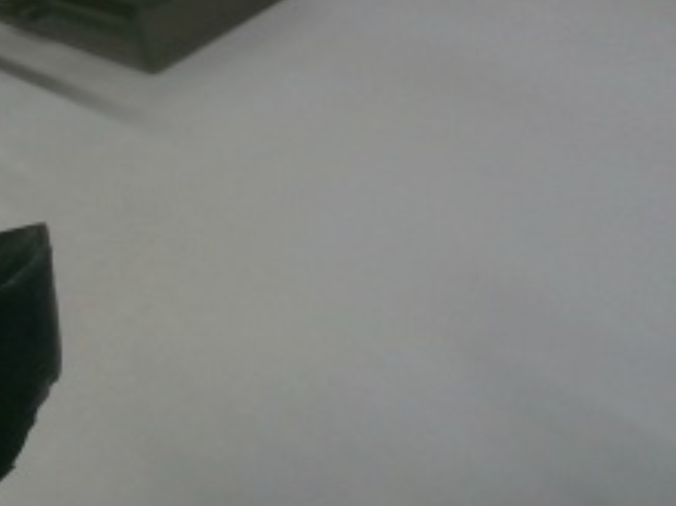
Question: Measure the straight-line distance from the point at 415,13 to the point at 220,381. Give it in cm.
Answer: 26.4

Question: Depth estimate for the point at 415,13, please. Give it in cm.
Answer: 38.5

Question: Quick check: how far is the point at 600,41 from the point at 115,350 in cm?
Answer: 27.9

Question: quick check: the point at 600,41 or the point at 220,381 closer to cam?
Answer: point at 220,381

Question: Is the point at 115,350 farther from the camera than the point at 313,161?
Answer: no

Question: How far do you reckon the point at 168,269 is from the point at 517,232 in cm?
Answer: 12.8

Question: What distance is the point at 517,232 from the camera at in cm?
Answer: 24.6

